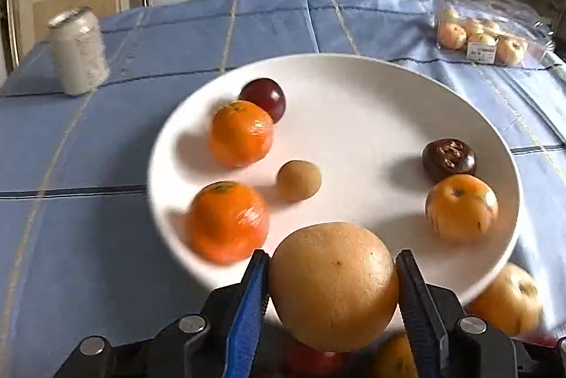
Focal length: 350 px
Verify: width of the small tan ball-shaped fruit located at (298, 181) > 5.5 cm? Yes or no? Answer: no
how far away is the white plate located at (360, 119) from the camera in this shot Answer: roughly 30.1 cm
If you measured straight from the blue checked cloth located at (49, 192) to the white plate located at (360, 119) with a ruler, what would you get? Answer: roughly 28.1 cm
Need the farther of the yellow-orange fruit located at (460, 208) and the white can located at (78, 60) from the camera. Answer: the white can
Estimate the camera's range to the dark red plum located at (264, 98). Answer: roughly 26.1 cm
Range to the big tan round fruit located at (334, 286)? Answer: roughly 10.1 cm
